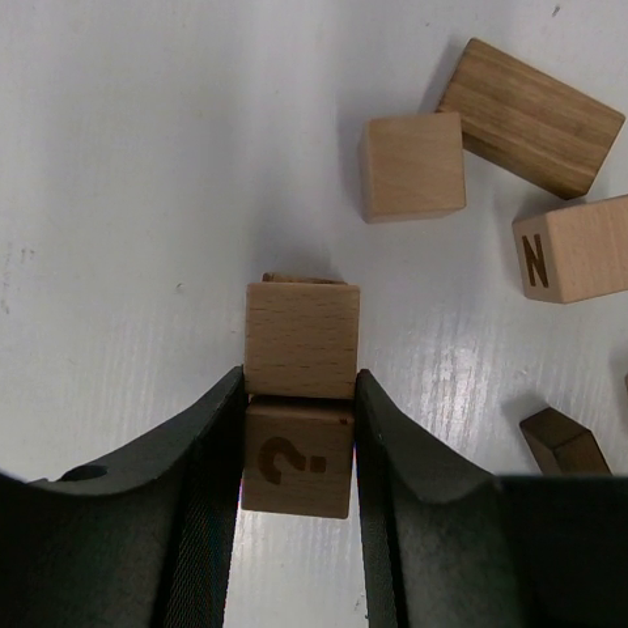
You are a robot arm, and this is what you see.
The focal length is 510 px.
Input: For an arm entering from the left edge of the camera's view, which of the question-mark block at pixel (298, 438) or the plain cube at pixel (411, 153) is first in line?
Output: the question-mark block
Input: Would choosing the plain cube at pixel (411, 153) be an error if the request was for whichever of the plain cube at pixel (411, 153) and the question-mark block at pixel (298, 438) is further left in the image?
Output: yes
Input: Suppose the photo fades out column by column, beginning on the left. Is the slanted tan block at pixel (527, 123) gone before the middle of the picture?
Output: no
